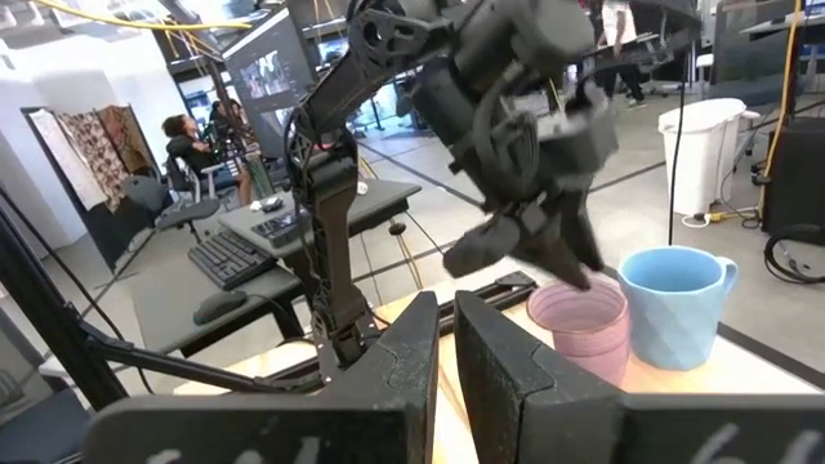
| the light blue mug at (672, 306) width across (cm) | 8.7 |
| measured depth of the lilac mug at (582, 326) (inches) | 14.9 |
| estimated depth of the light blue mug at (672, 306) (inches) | 14.7 |
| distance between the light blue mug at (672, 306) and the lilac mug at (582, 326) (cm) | 8.2 |
